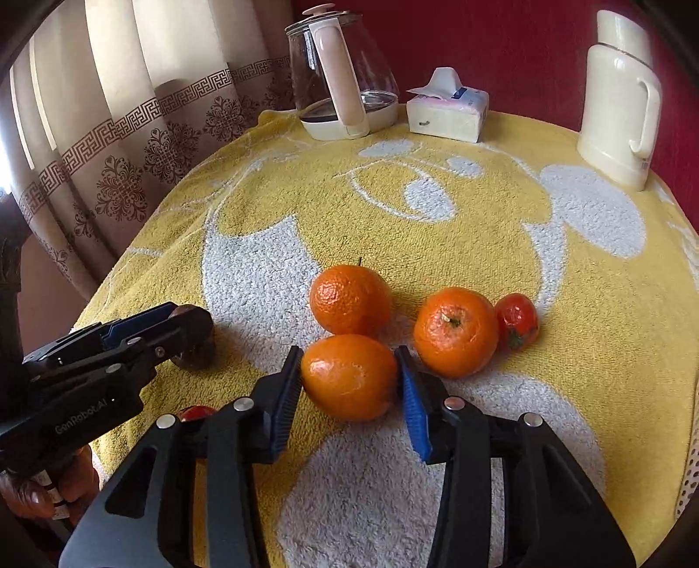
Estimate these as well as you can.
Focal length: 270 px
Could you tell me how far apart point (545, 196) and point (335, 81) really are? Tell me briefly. Somewhere around 23.6 cm.
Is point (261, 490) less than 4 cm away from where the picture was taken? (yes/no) No.
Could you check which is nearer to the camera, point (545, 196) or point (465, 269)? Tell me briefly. Point (465, 269).
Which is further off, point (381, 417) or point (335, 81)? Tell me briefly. The farther one is point (335, 81).
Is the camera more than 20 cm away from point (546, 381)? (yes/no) No.
